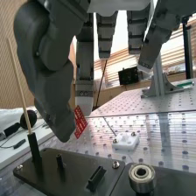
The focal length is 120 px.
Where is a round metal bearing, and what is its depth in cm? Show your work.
Pixel: (142, 177)
Endpoints: (129, 179), (155, 179)
Size in pixels = 155 - 129 = 26 px
Actual size ≈ 2.2 cm
Depth = focal length · actual size / size in pixels = 120 · 2.2 / 26 = 10.2 cm
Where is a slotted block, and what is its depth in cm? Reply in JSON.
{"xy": [96, 179], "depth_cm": 13.9}
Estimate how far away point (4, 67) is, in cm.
215.4
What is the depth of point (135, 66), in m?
2.641
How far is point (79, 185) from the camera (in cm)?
14.5
